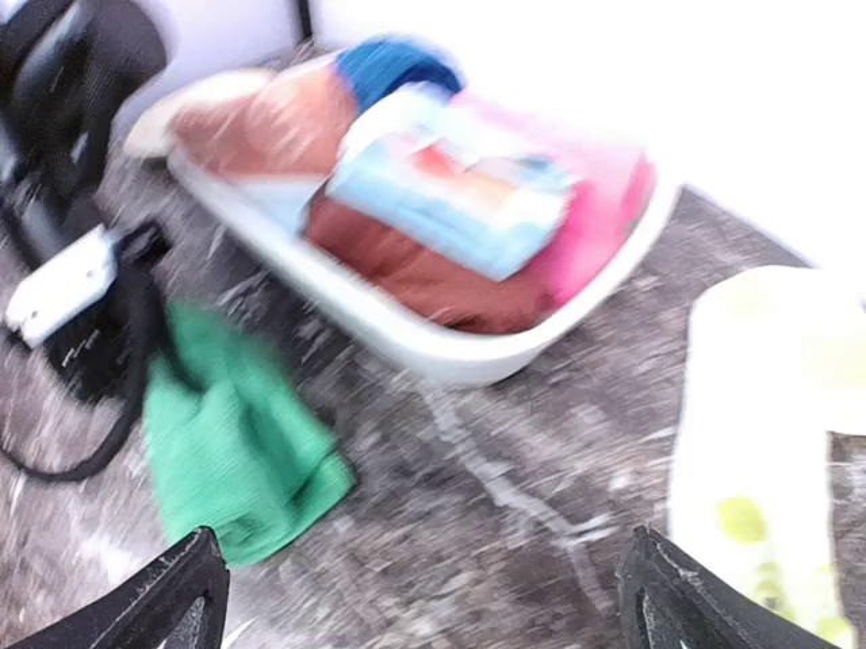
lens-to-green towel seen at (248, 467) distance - 19 centimeters
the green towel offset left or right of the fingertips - left 8 centimeters
